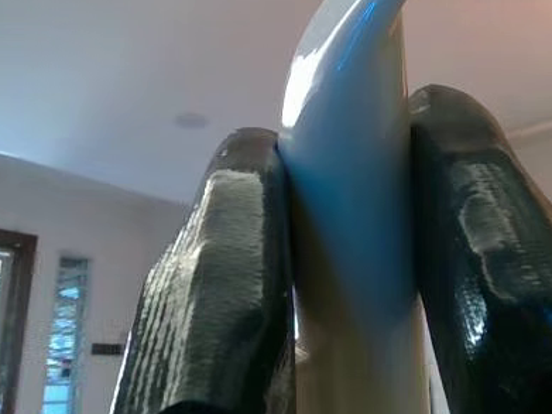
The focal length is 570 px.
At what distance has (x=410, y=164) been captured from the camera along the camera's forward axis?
0.262 ft

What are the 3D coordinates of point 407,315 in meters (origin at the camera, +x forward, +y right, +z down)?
(0.090, 0.020, 0.017)

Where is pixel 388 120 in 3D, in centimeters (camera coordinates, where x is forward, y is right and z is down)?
(7.8, 1.6, -1.2)

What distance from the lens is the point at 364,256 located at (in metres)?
0.080

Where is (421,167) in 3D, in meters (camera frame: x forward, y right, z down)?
(0.076, 0.019, -0.005)

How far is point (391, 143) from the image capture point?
0.078 meters

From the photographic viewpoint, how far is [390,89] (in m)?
0.078

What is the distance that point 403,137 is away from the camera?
80 millimetres

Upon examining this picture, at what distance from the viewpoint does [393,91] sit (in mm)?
78

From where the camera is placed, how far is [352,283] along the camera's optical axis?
8.3cm

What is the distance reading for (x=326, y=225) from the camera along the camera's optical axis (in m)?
0.080

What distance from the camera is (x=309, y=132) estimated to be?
7.7cm
